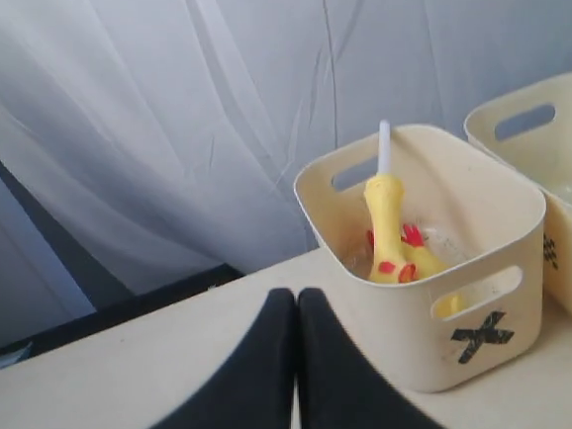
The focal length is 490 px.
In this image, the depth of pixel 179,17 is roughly 61.5 centimeters.
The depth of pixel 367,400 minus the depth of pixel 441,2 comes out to -57.8 centimeters.
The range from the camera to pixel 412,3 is 64.5 centimeters.
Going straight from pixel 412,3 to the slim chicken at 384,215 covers 33.4 centimeters.
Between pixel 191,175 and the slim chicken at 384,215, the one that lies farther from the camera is pixel 191,175.
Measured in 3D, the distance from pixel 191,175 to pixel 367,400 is 71.7 centimeters.
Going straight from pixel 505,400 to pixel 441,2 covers 50.1 centimeters.
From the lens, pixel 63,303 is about 106.9 centimeters away.
